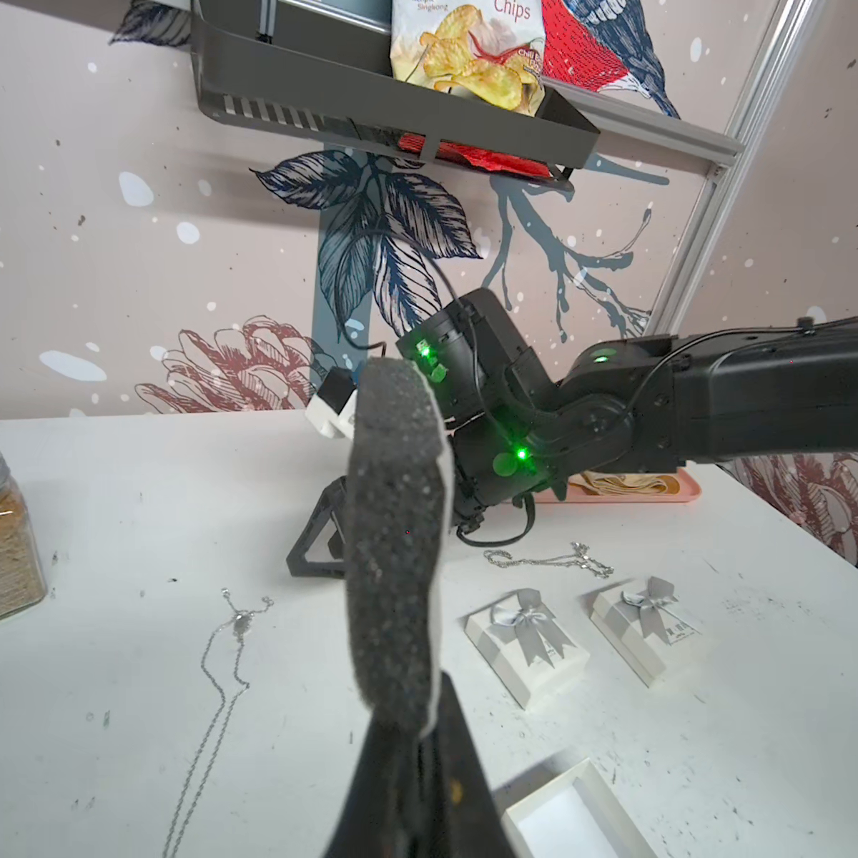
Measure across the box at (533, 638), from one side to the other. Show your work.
Actual size ≈ 6.9 cm
Edge pixels: (493, 669), (556, 622)
Size in the image = √((556 − 493)² + (669 − 622)²) = 79 px
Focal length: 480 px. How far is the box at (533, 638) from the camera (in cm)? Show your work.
Depth = focal length × actual size / size in the image = 480 × 6.9 / 79 = 41.9 cm
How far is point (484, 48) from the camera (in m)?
0.48
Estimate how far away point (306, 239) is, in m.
0.61
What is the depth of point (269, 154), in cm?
54.8
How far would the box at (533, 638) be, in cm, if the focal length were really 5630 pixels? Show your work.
Depth = focal length × actual size / size in the image = 5630 × 6.9 / 79 = 491.7 cm
